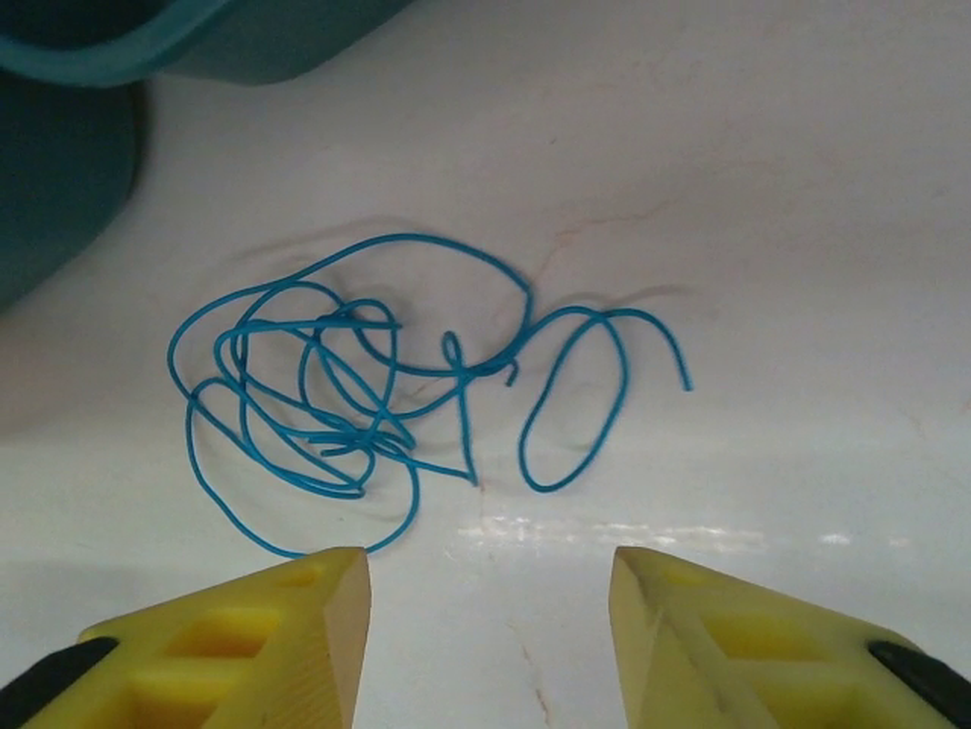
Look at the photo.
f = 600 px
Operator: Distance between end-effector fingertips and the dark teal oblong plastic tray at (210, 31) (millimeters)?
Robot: About 103 millimeters.
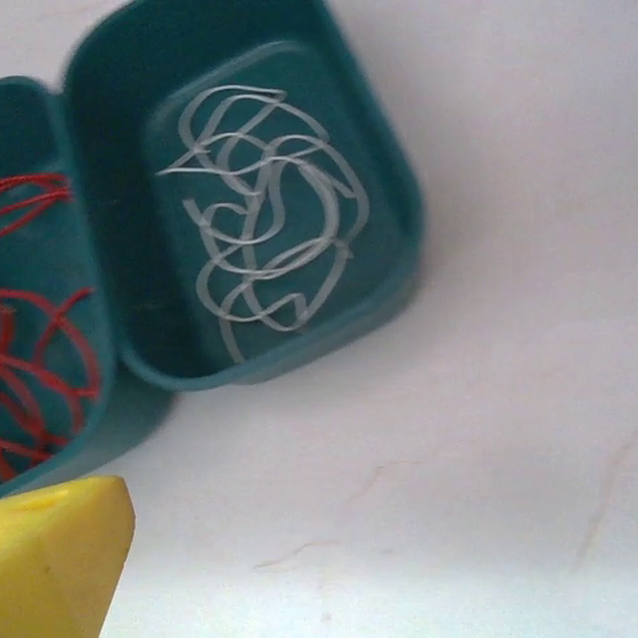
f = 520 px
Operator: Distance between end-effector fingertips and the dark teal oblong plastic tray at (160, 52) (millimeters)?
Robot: About 347 millimeters.
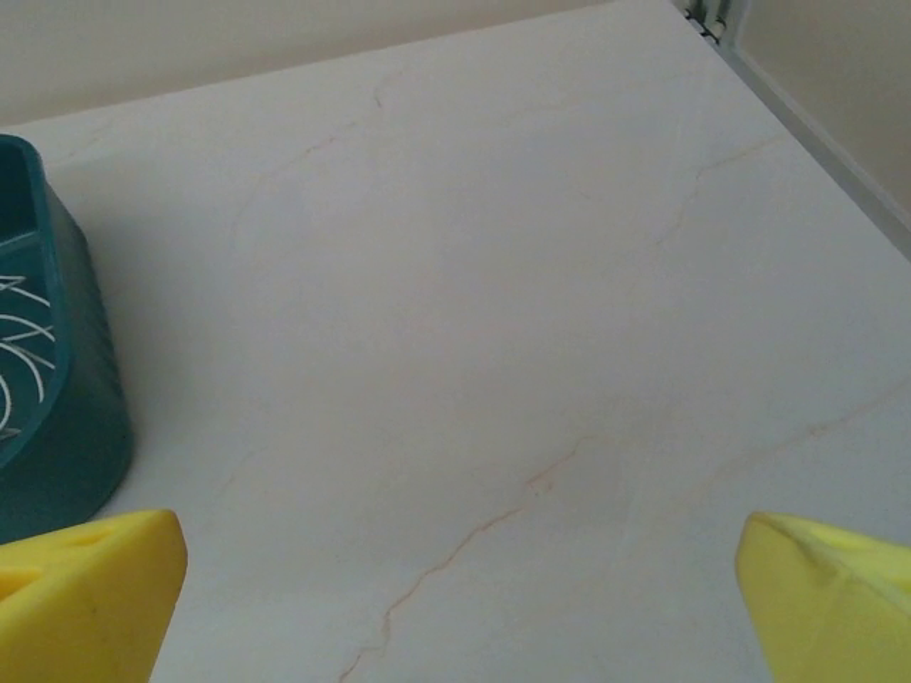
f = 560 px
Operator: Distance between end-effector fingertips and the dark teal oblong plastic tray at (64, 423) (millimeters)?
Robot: About 181 millimeters.
